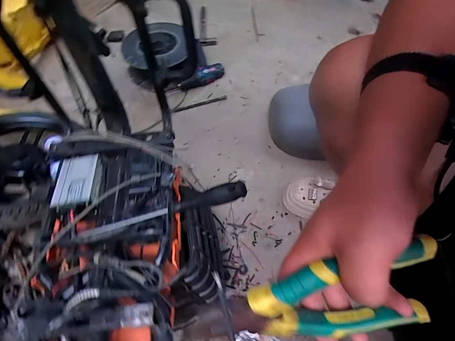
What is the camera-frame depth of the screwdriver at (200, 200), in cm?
40.0
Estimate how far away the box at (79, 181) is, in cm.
47.6
